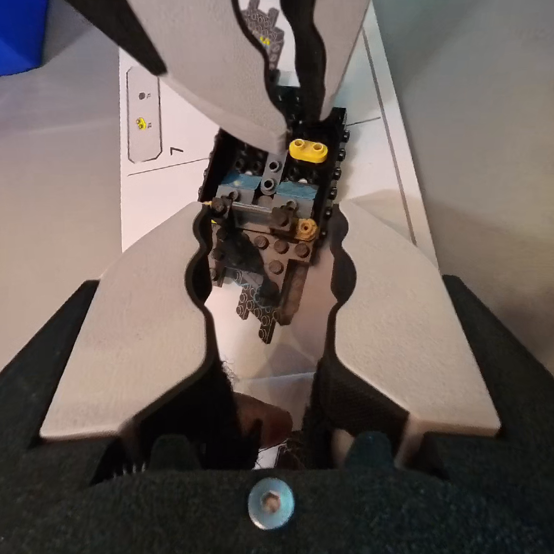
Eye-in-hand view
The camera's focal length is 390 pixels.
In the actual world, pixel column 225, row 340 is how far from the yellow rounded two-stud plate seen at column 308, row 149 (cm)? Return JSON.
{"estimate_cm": 8.2}
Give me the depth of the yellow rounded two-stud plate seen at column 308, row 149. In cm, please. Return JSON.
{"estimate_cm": 15.2}
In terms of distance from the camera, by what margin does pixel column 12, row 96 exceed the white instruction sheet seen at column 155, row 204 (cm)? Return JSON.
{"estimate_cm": 3.1}
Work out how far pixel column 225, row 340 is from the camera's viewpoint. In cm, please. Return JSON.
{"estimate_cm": 15.5}
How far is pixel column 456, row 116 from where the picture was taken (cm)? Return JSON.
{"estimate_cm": 15.2}
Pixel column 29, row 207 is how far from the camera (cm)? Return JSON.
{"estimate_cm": 18.8}
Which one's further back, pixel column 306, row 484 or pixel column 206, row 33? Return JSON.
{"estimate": "pixel column 206, row 33"}
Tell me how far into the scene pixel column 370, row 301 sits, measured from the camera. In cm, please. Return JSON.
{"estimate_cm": 8.7}
